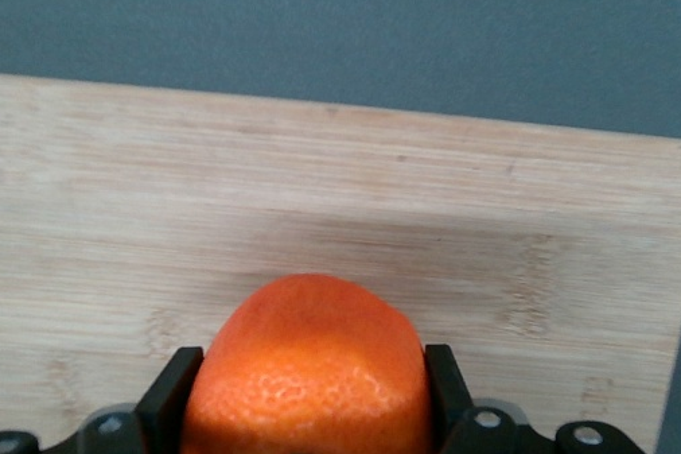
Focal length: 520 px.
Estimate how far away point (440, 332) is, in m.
0.179
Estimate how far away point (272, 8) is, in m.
0.173
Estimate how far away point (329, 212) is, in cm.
17.1
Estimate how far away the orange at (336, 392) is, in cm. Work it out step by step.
Actual size ≈ 5.7 cm
Edges: (191, 392), (428, 392)
Size in pixels = 428 - 191 = 237 px
Depth = focal length · actual size / size in pixels = 520 · 5.7 / 237 = 12.5 cm
